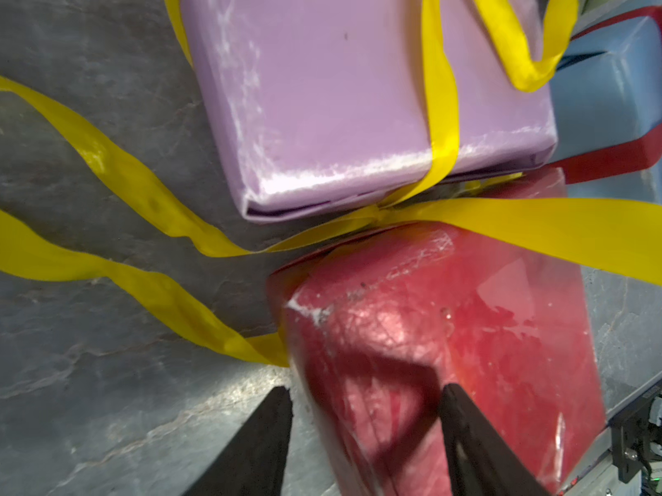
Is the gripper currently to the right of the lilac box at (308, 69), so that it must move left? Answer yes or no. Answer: yes
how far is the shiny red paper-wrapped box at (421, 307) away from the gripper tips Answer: 38 millimetres
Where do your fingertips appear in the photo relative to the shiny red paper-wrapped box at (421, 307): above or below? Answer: below
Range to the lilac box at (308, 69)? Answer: 71 millimetres
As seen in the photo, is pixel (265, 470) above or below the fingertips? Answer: below
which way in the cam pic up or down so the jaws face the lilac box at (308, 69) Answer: up
